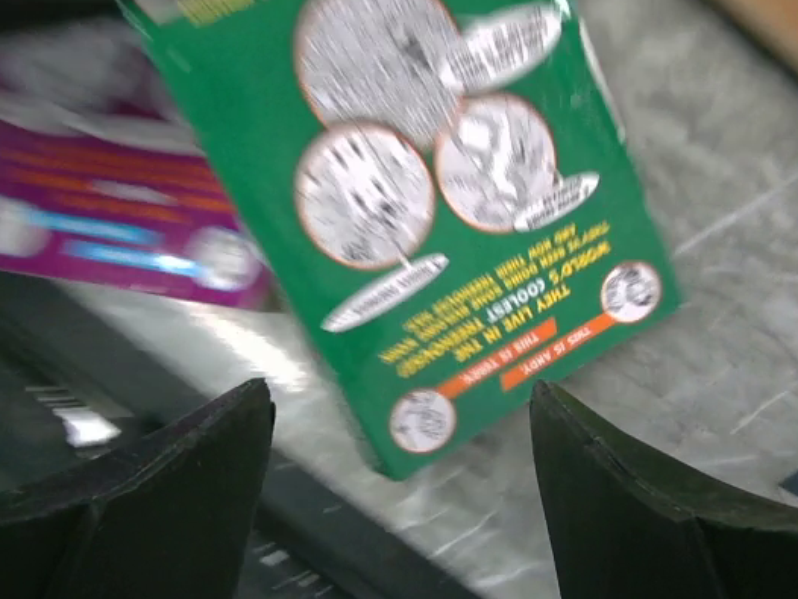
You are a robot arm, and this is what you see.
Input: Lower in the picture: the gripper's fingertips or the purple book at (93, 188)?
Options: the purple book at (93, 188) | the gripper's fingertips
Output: the gripper's fingertips
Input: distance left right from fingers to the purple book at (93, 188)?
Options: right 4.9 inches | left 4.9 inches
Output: left 4.9 inches
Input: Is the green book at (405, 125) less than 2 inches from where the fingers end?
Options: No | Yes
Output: No
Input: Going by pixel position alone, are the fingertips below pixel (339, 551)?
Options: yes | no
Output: no
